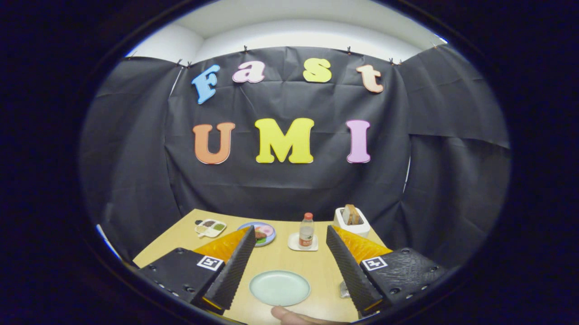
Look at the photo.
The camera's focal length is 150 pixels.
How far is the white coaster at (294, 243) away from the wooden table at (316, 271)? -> ~0.212 m
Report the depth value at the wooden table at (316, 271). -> ~0.414 m
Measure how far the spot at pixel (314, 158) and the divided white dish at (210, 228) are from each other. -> ~0.781 m
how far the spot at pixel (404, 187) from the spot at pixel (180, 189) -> ~1.710 m
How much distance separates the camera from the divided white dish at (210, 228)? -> ~0.632 m
